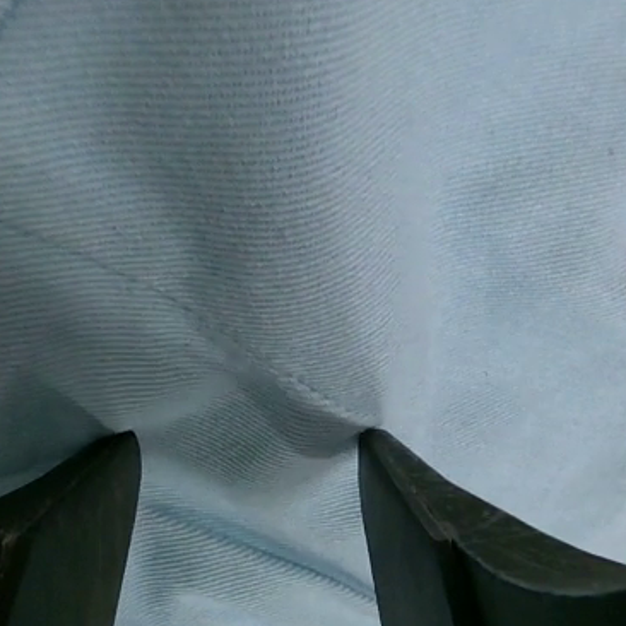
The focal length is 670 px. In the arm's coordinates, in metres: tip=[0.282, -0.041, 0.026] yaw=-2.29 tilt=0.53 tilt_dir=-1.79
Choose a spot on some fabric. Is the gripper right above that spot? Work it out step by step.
Fabric: at (283, 204)
Going straight down, the gripper lands at: (243, 439)
Gap right in the image ≈ 0.009 m
Gap up in the image ≈ 0.055 m
Image right, in the arm's axes = (cos(yaw), sin(yaw)) = (cos(-2.29), sin(-2.29)) = (-0.659, -0.752)
Image up, in the arm's axes = (-sin(yaw), cos(yaw)) = (0.752, -0.659)
Move = gap right × image right + gap up × image up = 0.009 × (-0.659, -0.752) + 0.055 × (0.752, -0.659) = (0.035, -0.043) m
Goal = tip + move = (0.282, -0.041) + (0.035, -0.043) = (0.317, -0.084) m
Distance to move = √(0.035² + (-0.043)²) = 0.055 m
Lined up (within 0.02 m)? 0.055 ≥ 0.02, so no
